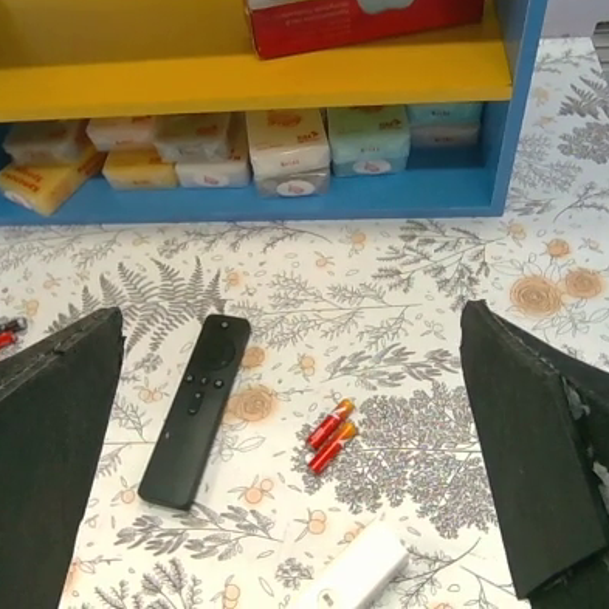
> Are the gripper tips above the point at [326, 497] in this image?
Yes
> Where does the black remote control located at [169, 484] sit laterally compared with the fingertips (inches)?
Left by 3.4 in
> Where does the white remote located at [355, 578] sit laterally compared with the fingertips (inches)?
Right by 1.4 in
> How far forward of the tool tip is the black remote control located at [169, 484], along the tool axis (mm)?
Around 59 mm
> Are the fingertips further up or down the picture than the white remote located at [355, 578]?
Up
